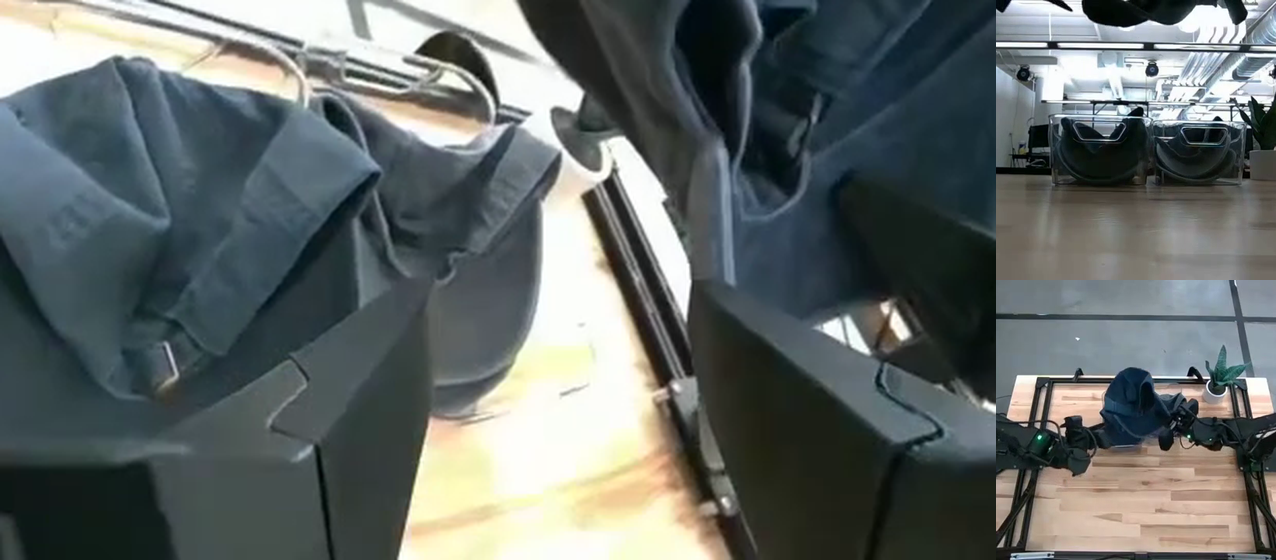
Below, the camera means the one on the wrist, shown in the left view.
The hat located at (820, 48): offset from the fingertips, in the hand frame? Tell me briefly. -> 9 cm right, 3 cm up and 12 cm forward in the gripper frame.
